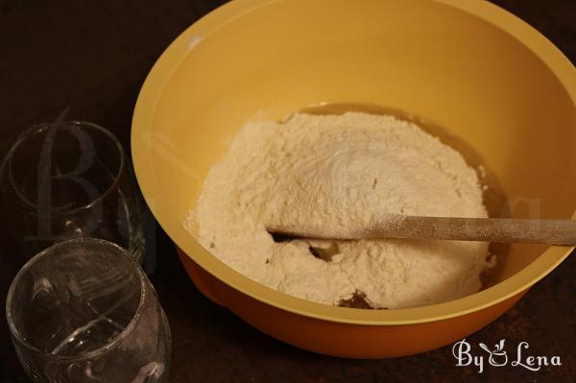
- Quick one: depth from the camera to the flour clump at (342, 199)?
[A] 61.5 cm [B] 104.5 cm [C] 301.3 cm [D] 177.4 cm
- A
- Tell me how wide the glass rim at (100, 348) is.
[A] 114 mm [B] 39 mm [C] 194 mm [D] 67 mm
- D
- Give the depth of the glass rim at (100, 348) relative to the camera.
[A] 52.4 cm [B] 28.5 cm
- A
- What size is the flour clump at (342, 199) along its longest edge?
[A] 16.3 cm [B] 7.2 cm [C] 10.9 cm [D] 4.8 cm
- A
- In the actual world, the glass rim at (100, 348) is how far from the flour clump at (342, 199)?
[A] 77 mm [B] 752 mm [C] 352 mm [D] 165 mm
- D
